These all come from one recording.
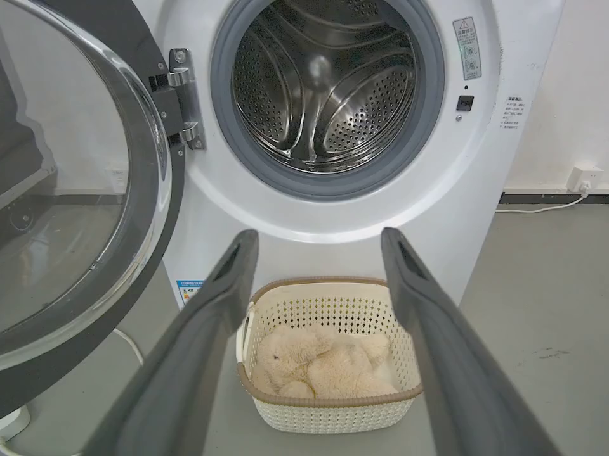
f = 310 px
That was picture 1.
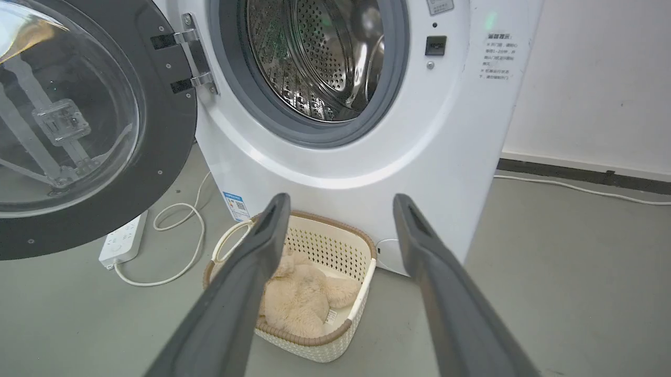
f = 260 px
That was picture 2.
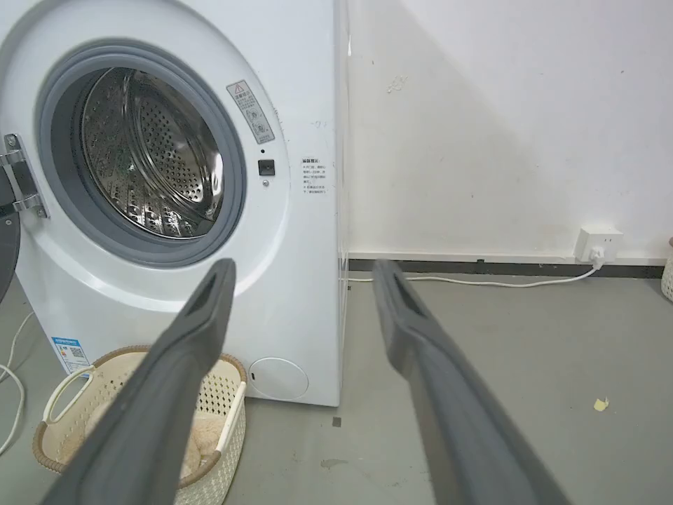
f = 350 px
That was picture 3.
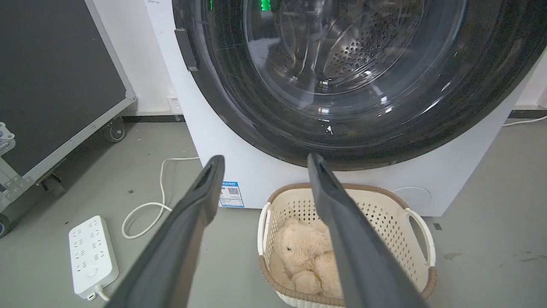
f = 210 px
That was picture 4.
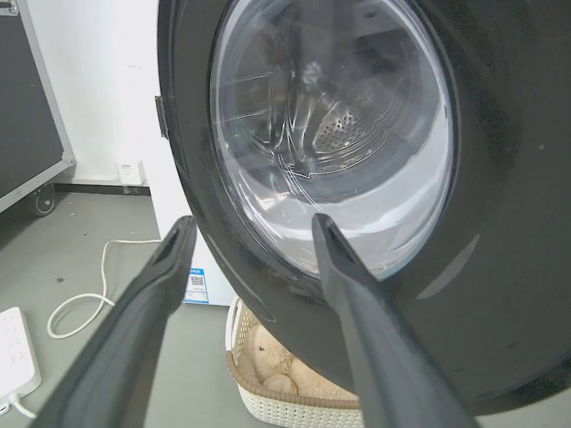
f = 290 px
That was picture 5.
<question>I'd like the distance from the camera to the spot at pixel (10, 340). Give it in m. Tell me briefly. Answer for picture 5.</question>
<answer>Close to 0.567 metres.</answer>
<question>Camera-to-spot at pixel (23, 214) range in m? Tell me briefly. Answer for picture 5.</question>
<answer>Its depth is about 1.034 metres.</answer>
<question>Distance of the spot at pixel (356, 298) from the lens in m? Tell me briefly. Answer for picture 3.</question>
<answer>Roughly 0.999 metres.</answer>
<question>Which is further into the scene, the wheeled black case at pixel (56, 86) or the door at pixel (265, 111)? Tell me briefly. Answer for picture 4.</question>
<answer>The wheeled black case is deeper.</answer>
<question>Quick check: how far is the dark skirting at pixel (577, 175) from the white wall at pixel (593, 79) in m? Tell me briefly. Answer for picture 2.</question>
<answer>Roughly 0.291 metres.</answer>
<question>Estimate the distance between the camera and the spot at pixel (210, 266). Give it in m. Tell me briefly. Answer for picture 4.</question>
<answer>It's roughly 0.514 metres from the lens.</answer>
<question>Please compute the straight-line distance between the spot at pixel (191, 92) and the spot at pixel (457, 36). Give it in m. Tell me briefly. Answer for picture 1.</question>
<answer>About 0.377 metres apart.</answer>
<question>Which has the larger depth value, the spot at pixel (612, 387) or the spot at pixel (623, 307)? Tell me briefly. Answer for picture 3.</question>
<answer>The spot at pixel (623, 307) is the more distant one.</answer>
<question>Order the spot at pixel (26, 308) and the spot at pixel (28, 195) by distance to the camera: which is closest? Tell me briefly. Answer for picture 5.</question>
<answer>The spot at pixel (26, 308) is closer.</answer>
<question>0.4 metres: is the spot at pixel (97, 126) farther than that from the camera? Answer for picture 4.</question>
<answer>Yes.</answer>
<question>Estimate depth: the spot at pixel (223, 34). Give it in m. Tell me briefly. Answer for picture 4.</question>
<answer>About 0.316 metres from the camera.</answer>
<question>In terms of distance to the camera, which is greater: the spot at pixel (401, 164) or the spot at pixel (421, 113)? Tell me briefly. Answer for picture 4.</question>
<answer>That's the spot at pixel (401, 164).</answer>
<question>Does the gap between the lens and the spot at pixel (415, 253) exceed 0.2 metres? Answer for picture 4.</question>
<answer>Yes.</answer>
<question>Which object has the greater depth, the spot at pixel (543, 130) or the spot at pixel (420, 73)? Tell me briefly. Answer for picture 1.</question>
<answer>The spot at pixel (543, 130), it's more distant.</answer>
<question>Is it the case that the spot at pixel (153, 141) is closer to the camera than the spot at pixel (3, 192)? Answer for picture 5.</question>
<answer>Yes.</answer>
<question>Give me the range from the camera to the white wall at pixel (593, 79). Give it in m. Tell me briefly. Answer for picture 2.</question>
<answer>About 0.624 metres from the camera.</answer>
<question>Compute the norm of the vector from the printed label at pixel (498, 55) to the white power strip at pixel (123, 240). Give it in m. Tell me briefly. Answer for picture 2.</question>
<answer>Straight line: 0.987 metres.</answer>
